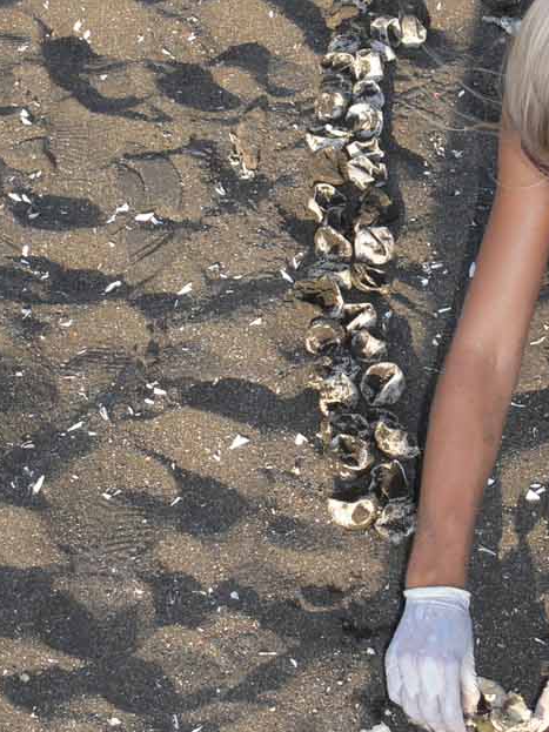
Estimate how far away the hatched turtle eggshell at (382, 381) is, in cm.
278.5
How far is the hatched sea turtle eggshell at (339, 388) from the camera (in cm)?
273.6
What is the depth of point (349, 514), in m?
2.559
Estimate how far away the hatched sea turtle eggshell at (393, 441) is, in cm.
266.2
